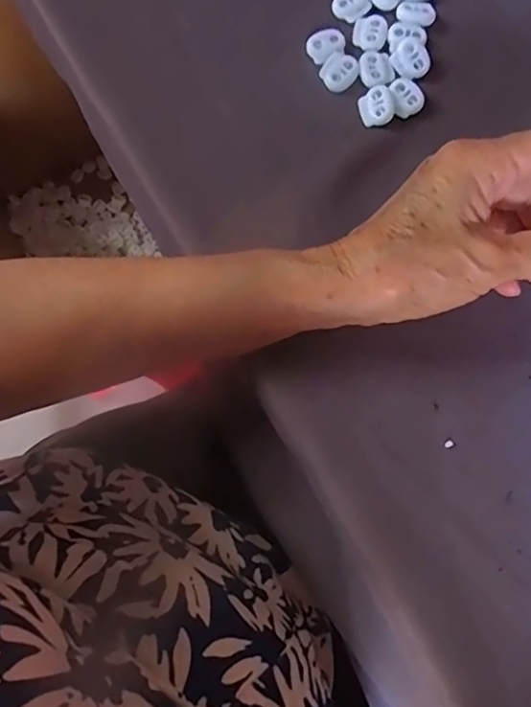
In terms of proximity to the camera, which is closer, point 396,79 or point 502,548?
point 502,548

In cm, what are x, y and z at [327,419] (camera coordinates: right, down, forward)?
(3.2, 3.4, 29.4)

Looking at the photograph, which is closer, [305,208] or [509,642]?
[509,642]

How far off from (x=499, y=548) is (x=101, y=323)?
0.222 meters

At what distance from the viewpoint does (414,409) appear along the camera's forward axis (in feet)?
0.962

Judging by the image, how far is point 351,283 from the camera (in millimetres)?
244

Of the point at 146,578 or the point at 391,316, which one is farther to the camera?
the point at 146,578

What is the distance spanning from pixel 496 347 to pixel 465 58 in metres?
0.171

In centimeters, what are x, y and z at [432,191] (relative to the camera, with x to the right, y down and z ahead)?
(7.2, -7.0, 24.5)

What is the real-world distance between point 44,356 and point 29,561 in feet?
0.326

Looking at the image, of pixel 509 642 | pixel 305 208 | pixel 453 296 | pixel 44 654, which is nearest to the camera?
pixel 44 654

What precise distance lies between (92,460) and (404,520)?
18.3 centimetres

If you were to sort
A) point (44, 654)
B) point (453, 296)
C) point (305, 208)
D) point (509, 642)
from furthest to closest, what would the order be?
point (305, 208) → point (509, 642) → point (453, 296) → point (44, 654)

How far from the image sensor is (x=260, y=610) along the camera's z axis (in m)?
0.300

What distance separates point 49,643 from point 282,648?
0.125 metres

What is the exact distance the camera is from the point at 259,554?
33.9cm

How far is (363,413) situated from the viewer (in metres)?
0.294

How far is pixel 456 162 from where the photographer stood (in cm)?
24.4

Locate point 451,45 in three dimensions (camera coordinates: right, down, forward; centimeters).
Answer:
(10.9, -18.0, 33.2)

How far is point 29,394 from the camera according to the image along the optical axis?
0.291m

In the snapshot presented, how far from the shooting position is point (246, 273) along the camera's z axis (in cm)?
25.5

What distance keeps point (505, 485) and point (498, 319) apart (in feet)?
0.284

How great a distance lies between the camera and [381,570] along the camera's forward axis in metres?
0.287
